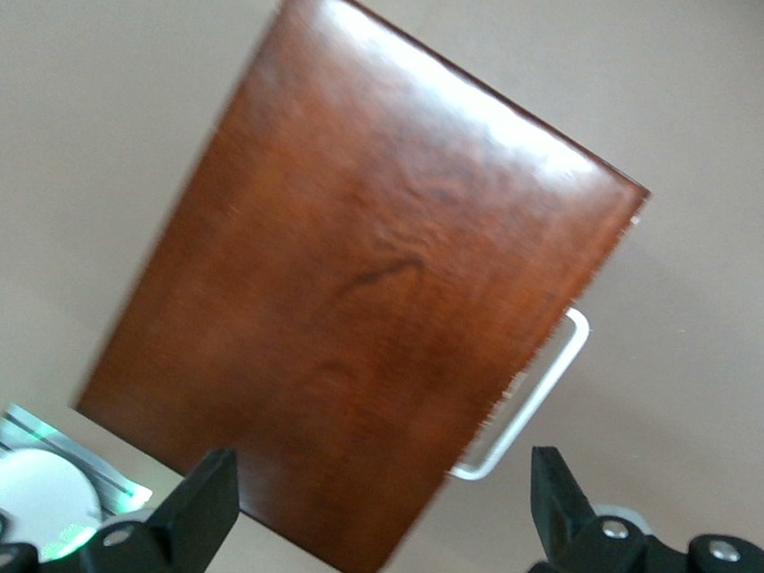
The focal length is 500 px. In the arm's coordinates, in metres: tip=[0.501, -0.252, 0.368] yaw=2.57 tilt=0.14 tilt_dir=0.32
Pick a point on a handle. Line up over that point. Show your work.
Handle: pixel (532, 399)
Going straight down, the gripper lands at: (422, 320)
Error right in the image ≈ 0.103 m
Error up in the image ≈ -0.148 m
Image right, in the arm's axes = (cos(yaw), sin(yaw)) = (cos(2.57), sin(2.57)) = (-0.841, 0.541)
Image up, in the arm's axes = (-sin(yaw), cos(yaw)) = (-0.541, -0.841)
Move = error right * image right + error up * image up = 0.103 * (-0.841, 0.541) + (-0.148) * (-0.541, -0.841) = (-0.007, 0.180) m
Target = tip + move = (0.501, -0.252) + (-0.007, 0.180) = (0.494, -0.072) m
Distance to move = sqrt((-0.007)^2 + 0.180^2) = 0.180 m
Lined up already (within 0.02 m)? 0.180 >= 0.02, so no
